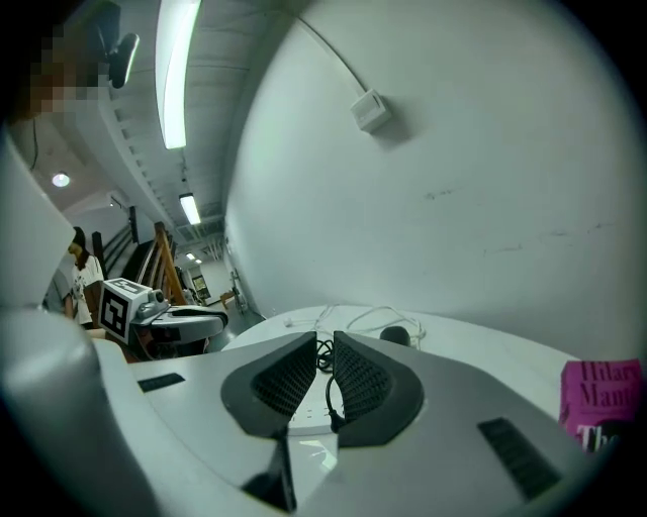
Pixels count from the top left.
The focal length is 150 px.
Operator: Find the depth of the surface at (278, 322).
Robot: Roughly 0.69 m
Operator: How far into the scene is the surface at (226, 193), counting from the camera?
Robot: Roughly 2.08 m
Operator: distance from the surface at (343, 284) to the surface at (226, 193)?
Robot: Roughly 2.45 m
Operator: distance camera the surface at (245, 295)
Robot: Roughly 3.70 m
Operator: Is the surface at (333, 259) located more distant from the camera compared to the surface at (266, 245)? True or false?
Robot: False
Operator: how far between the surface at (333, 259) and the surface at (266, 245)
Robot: Roughly 0.83 m
